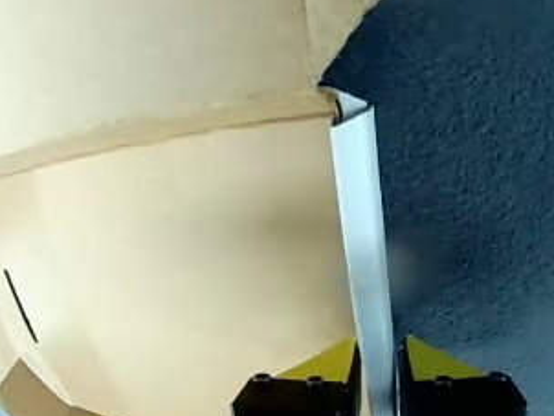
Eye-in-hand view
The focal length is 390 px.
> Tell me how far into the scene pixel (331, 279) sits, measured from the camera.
~109 mm
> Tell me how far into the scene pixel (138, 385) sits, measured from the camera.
~153 mm
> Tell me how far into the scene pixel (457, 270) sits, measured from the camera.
~99 mm
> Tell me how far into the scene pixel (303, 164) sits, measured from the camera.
~105 mm
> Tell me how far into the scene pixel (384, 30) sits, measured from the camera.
~85 mm
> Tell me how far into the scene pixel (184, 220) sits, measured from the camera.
~124 mm
